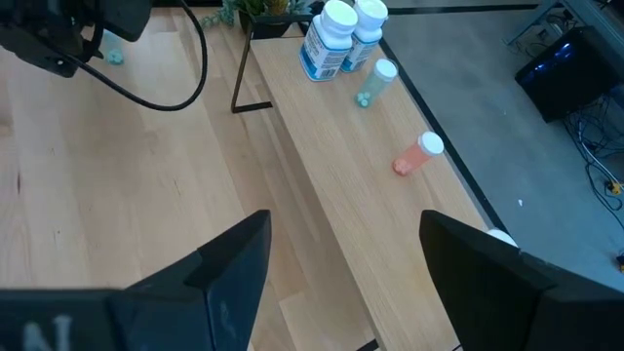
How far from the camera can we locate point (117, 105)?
0.45m

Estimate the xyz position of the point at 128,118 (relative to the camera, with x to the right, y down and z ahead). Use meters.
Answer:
(-0.262, -0.076, 0.449)

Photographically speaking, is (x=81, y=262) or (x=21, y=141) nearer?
(x=81, y=262)

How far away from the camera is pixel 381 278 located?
308mm

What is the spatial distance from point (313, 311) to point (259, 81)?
1.262 ft

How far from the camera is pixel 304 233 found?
0.46 m

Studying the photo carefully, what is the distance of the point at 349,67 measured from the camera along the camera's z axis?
0.41m

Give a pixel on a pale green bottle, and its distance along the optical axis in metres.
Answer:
[375, 83], 0.362 metres

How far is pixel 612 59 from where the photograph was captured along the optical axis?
2173 mm

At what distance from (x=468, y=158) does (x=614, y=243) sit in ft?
3.96

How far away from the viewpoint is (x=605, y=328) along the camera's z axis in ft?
0.15

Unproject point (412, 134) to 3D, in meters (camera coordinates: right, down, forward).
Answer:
(0.134, -0.049, 0.411)

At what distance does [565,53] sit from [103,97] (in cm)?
306.0

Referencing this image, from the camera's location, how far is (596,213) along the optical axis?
2.20 metres

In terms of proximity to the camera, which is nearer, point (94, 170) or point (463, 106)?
point (94, 170)

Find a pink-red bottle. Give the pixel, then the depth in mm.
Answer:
[417, 154], 336 mm

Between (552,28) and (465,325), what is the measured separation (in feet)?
11.94

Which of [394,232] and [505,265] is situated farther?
[394,232]

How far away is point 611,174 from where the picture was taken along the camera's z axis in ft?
8.10
